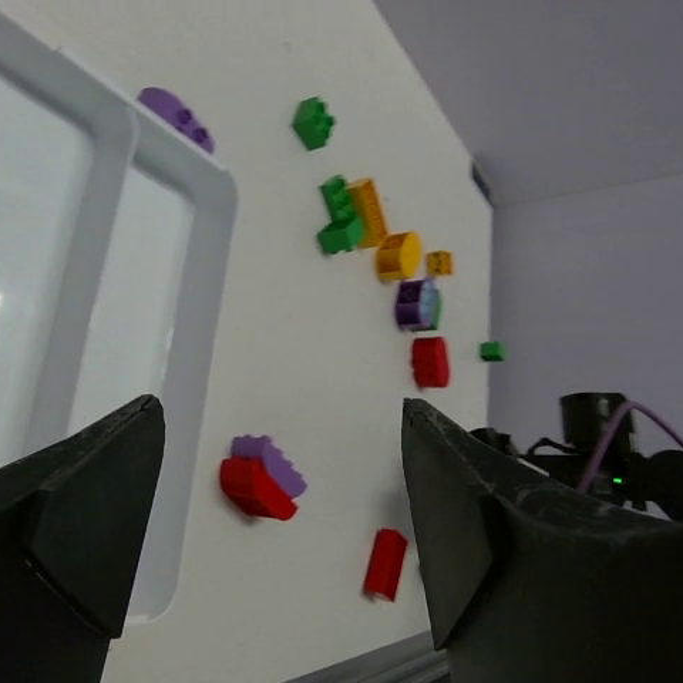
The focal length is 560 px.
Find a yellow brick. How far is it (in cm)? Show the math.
Location: (363, 192)
Opposite edges: (362, 178), (375, 247)
Apparent size = √((375 − 362)² + (247 − 178)²) = 70 px
Real size ≈ 6.9 cm
Depth = focal length × real size ÷ apparent size = 560 × 6.9 ÷ 70 = 55.2 cm
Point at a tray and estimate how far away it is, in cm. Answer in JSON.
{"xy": [44, 231], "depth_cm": 29.5}
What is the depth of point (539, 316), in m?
0.95
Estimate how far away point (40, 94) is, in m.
0.29
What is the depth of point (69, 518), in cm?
9.1
